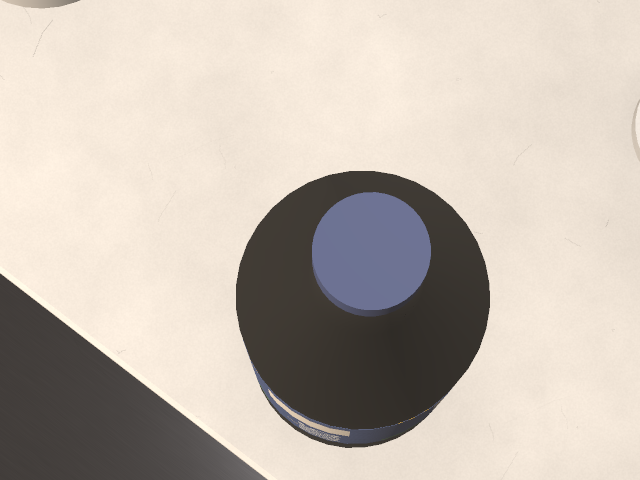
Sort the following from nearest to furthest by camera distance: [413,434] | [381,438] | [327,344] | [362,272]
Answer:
[362,272], [327,344], [381,438], [413,434]

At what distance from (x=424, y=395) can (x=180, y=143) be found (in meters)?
0.235

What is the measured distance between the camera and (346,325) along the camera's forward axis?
26.29 inches

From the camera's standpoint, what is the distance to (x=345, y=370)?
700 mm

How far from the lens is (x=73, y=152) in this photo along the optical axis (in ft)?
3.041

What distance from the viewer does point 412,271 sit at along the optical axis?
619 mm

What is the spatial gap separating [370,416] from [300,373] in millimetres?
27

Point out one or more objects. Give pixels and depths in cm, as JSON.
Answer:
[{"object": "bottle", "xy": [361, 306], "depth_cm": 61.8}]

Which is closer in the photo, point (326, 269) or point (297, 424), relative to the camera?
point (326, 269)

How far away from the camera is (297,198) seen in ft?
2.390

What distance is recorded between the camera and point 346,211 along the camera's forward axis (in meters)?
0.620

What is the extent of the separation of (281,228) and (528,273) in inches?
8.79

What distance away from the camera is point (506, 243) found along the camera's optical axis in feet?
3.028

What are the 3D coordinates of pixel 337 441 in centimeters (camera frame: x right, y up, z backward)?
(0.6, -7.1, -86.8)

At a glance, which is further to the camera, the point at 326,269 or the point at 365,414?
the point at 365,414

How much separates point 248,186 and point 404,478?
0.124m

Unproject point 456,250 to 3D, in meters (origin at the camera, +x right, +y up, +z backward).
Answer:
(0.040, -0.003, -0.715)

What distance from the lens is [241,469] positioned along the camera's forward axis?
1.586 metres
